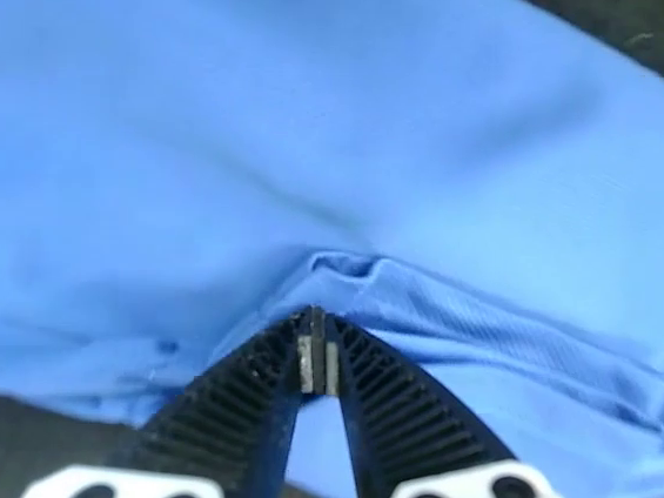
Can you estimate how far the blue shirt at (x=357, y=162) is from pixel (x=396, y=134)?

1.2cm.

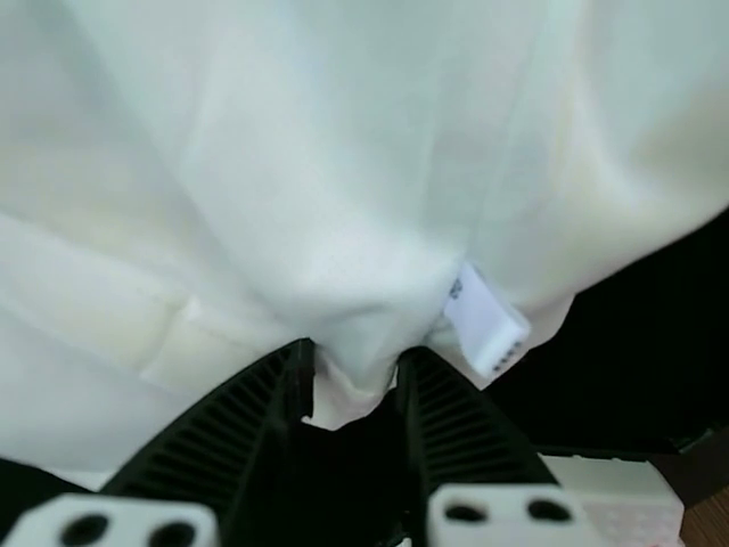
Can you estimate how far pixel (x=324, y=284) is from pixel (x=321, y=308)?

0.8cm.

